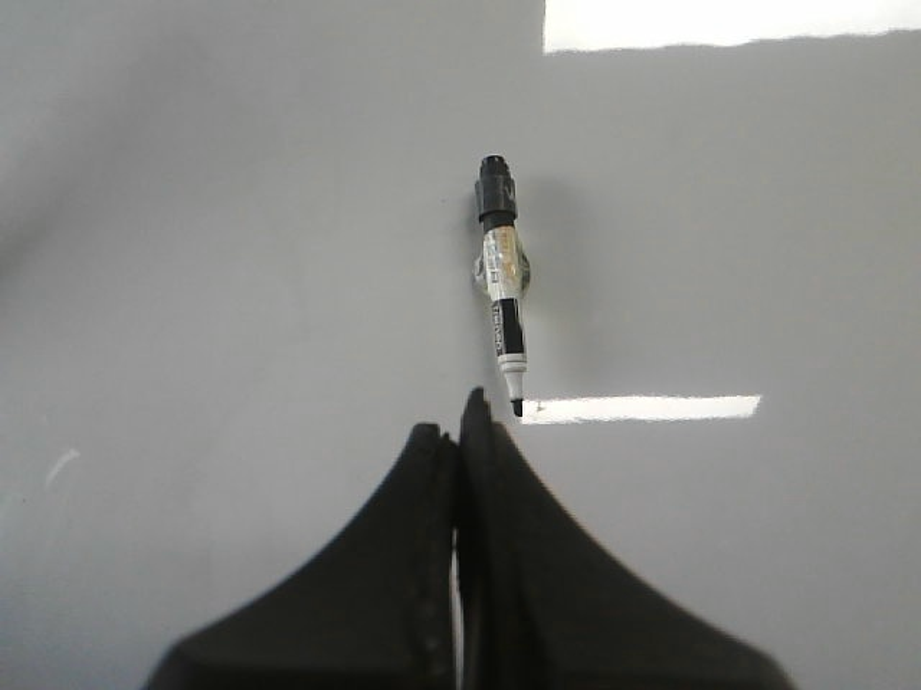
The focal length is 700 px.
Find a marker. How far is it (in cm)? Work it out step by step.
Position in the image: (500, 269)
Opposite edges: (502, 157), (502, 371)
Size in pixels = 371 - 157 = 214 px
Actual size ≈ 11.3 cm
Depth = focal length · actual size / size in pixels = 700 · 11.3 / 214 = 37.0 cm
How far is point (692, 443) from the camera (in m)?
0.36
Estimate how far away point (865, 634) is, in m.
0.34
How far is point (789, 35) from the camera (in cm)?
41.0
